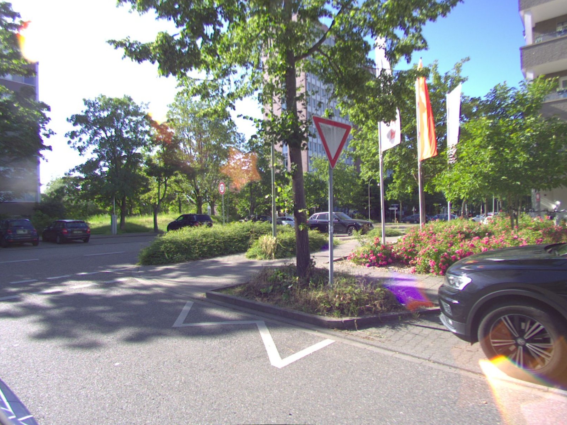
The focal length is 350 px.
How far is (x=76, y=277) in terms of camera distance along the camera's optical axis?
28.7ft

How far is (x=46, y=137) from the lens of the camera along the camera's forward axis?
69.7ft

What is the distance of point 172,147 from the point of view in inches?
1244

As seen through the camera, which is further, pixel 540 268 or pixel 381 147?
pixel 381 147

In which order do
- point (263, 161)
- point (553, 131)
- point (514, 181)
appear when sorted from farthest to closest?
1. point (263, 161)
2. point (553, 131)
3. point (514, 181)

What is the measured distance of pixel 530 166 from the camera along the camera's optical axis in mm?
9081

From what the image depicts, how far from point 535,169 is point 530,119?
1.36 meters

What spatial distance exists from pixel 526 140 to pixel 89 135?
34.6 m

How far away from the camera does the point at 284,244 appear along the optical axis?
11163 millimetres

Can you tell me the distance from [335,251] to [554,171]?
20.3ft

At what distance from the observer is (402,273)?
26.0 ft

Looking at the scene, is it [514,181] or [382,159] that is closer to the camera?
[514,181]

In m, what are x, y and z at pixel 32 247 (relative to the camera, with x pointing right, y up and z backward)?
(-14.24, -1.94, -19.75)

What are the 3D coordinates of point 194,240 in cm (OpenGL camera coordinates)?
(-305, -94, -1204)

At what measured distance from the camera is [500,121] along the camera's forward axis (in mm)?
10411

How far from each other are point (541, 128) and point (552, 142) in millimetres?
1679

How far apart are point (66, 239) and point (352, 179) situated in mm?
34457

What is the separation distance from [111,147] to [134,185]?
3.61m

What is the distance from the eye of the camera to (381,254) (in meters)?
8.87

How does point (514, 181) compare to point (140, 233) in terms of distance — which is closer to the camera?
point (514, 181)

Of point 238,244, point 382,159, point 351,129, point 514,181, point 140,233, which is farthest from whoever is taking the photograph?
point 140,233

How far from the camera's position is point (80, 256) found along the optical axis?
13.8 metres

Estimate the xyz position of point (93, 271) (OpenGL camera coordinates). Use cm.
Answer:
(-529, -161, -973)
